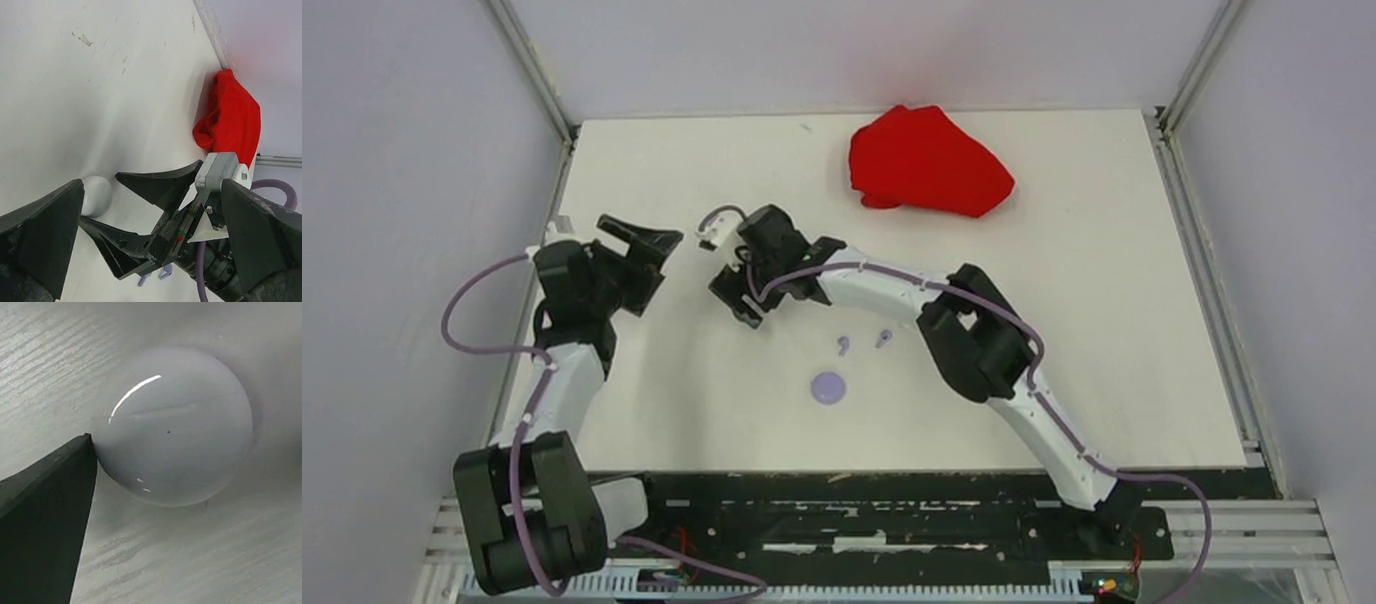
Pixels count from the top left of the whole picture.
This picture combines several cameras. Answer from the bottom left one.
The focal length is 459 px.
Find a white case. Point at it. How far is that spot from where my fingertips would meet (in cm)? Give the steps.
Where the fingertips would meet: pixel (202, 444), depth ≈ 14.9 cm
White case: pixel (180, 427), depth ≈ 14.1 cm
Ahead = object depth - fingertip depth = 14.1 - 14.9 = -0.8 cm
Right of the fingertips ≈ -0.7 cm
Down from the fingertips ≈ -0.6 cm
Total distance = √(ahead² + right² + down²) = √((-0.8)² + (-0.7)² + (-0.6)²) = 1.2 cm
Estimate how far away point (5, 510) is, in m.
0.085
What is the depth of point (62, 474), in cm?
11.4
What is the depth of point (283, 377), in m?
0.149
